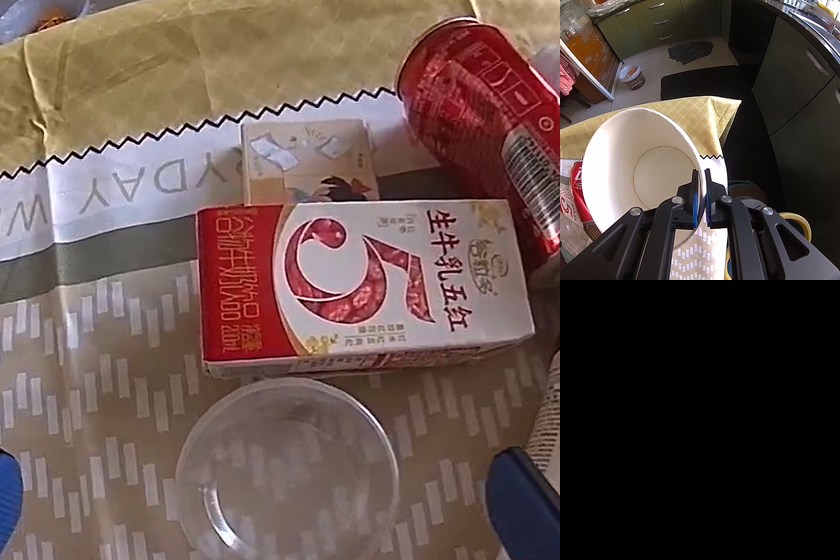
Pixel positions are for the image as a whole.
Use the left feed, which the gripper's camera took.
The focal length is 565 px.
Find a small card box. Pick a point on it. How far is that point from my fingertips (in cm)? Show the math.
Where the fingertips would meet: pixel (251, 445), depth ≈ 13.1 cm
Small card box: pixel (309, 162), depth ≈ 23.7 cm
Ahead = object depth - fingertip depth = 23.7 - 13.1 = 10.6 cm
Right of the fingertips ≈ 2.5 cm
Down from the fingertips ≈ -9.3 cm
Straight-line distance = √(ahead² + right² + down²) = √(10.6² + 2.5² + (-9.3)²) = 14.3 cm
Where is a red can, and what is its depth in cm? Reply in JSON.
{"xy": [520, 149], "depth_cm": 18.1}
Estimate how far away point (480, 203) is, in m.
0.188
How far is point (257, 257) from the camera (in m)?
0.181
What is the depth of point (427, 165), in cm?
24.9
